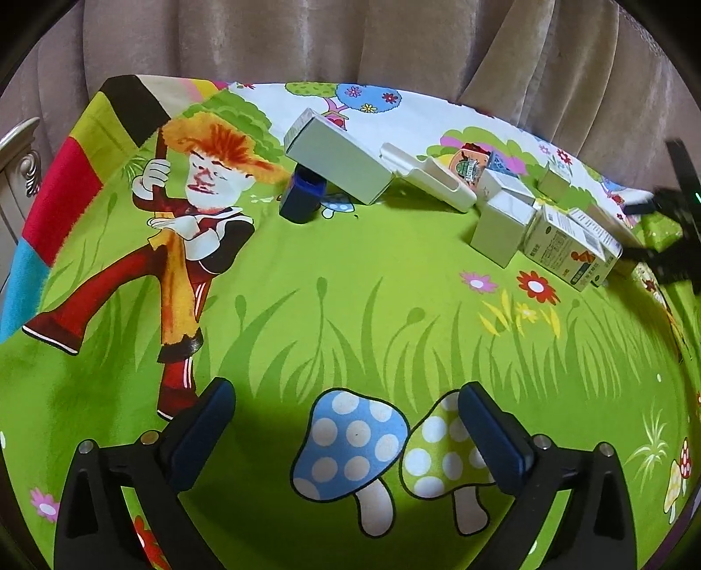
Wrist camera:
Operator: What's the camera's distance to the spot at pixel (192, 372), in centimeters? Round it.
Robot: 12 centimeters
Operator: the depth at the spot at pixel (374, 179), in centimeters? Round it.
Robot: 20 centimeters
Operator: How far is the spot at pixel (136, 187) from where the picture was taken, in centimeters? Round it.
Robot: 14 centimeters
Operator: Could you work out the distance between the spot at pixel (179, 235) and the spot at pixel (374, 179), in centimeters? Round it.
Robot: 15 centimeters
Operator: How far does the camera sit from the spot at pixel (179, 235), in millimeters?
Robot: 146 millimeters
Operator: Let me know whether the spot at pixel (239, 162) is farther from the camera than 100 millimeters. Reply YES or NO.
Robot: YES
